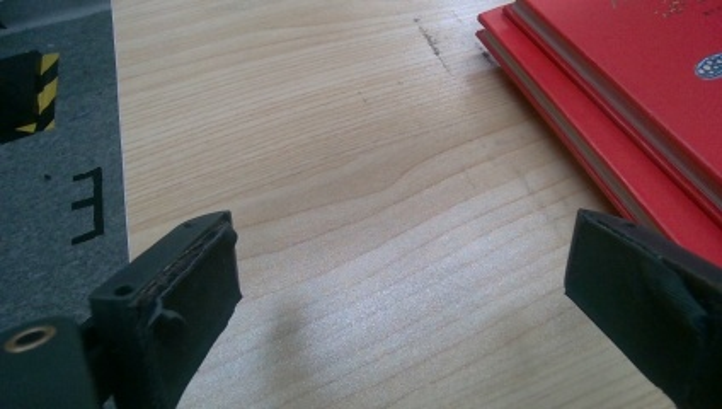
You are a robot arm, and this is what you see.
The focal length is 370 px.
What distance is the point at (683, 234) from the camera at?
The camera is 0.106 metres from the point at (683, 234).

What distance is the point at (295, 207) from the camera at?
The camera is 0.141 metres from the point at (295, 207).

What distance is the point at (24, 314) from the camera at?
The camera is 0.748 metres from the point at (24, 314).

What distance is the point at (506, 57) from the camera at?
The camera is 0.152 metres from the point at (506, 57).

